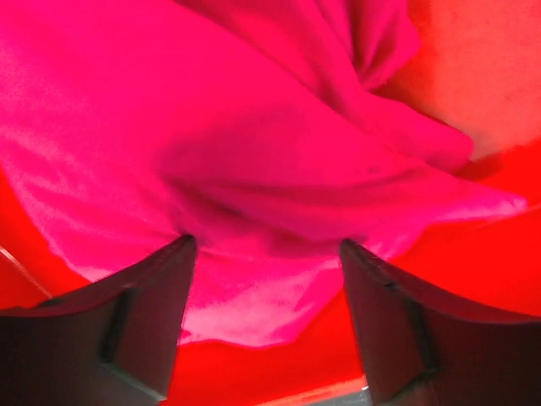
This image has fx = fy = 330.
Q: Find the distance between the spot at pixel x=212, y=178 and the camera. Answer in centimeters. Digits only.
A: 13.7
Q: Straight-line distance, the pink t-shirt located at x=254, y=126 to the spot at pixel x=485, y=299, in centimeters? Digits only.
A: 16.1
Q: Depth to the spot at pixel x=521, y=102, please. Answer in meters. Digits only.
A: 0.170
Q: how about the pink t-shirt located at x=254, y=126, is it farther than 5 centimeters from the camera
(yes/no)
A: Yes.
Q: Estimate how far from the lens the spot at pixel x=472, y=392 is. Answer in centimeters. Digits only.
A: 5.8
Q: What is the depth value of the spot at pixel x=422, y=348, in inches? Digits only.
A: 2.8
